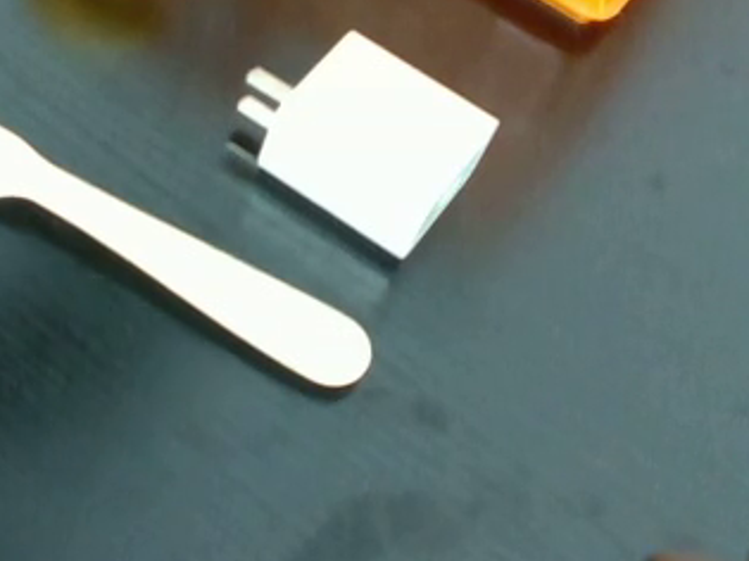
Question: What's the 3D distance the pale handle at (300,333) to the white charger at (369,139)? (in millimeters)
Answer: ~60 millimeters

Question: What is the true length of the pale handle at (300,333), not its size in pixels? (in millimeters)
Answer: ~105 millimeters

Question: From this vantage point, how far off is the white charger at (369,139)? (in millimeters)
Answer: ~409 millimeters

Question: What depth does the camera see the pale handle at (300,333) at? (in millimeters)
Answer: ~396 millimeters

